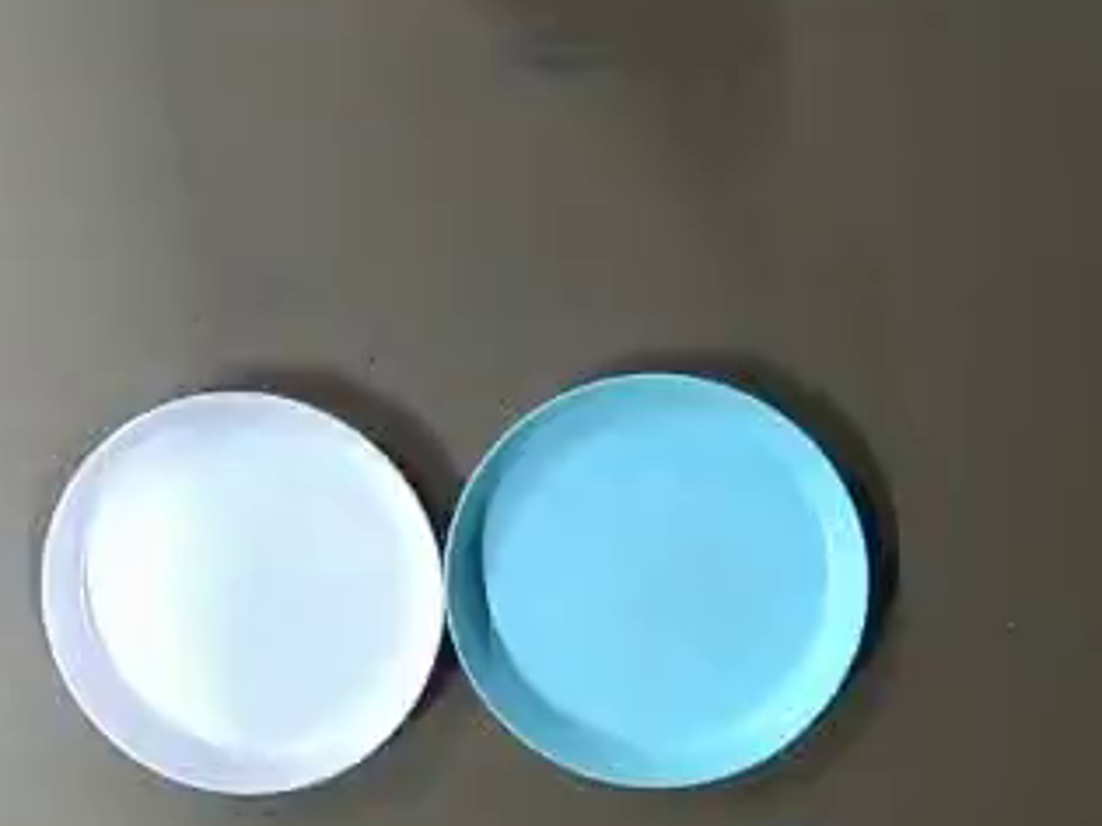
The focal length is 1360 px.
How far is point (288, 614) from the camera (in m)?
0.62
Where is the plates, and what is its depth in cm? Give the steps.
Pixel: (243, 589)
Edges: (243, 393), (243, 796)
Size in the image = 796 - 393 = 403 px
Physical size ≈ 18.6 cm
Distance from the camera = focal length × physical size / size in the image = 1360 × 18.6 / 403 = 62.8 cm
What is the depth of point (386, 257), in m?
0.60
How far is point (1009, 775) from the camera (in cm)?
59.8
